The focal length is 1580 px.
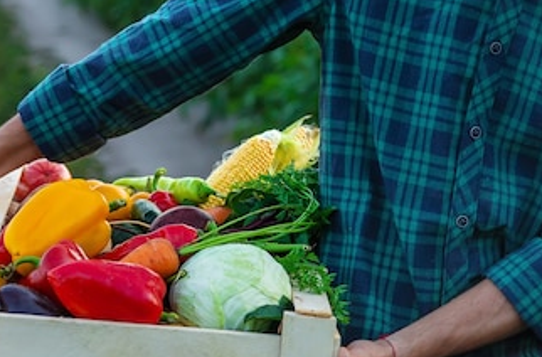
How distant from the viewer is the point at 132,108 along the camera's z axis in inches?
90.1

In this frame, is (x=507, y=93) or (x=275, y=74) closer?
(x=507, y=93)

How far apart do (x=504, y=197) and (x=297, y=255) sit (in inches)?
11.7

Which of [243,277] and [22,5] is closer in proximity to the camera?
[243,277]

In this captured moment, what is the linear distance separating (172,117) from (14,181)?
8.83 m

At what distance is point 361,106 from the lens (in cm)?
227

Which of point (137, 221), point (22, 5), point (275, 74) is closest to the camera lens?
point (137, 221)

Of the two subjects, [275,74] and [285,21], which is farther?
[275,74]

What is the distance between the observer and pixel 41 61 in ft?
44.8

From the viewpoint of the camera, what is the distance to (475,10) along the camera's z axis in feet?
7.24

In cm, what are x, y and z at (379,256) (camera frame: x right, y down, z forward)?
(15, 11, 223)

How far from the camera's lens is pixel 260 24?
2261mm

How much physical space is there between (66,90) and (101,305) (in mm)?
395

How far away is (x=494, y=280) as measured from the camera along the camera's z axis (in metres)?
2.16

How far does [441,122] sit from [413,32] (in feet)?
0.44

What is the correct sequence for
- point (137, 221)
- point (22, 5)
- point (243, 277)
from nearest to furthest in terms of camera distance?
point (243, 277) → point (137, 221) → point (22, 5)

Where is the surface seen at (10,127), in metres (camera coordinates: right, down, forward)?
(-0.38, -0.08, 2.31)

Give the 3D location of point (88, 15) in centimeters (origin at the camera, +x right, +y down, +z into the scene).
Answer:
(-194, -173, 1671)

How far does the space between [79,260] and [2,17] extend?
14851 millimetres

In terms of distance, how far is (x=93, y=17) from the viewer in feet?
53.9

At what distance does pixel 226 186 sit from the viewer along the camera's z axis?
2589 mm

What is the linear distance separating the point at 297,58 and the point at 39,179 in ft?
14.7

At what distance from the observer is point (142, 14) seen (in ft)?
39.3
